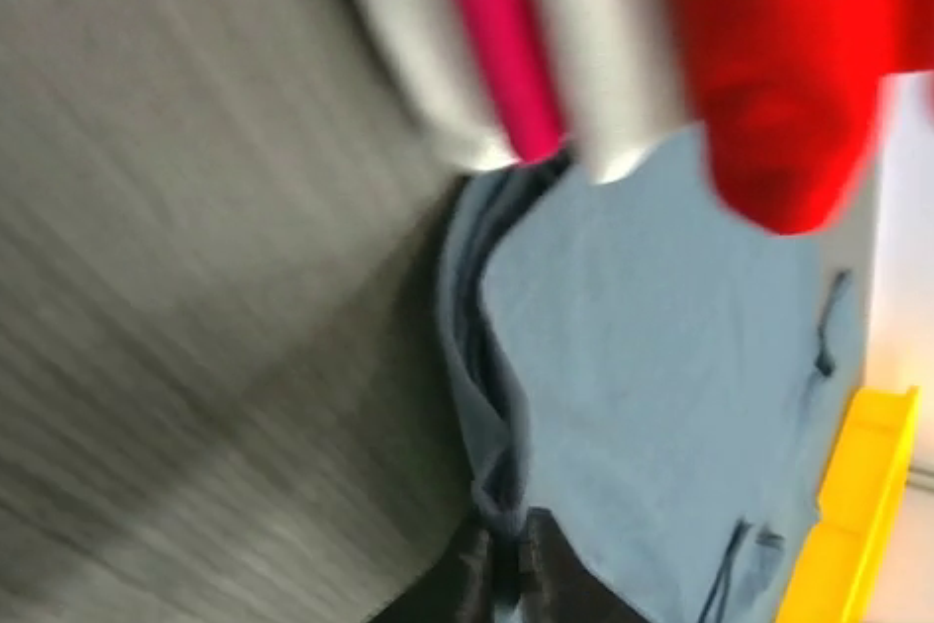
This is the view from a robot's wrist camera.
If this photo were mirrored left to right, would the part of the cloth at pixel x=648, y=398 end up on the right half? no
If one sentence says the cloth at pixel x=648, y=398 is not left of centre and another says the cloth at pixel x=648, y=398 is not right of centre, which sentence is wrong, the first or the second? the second
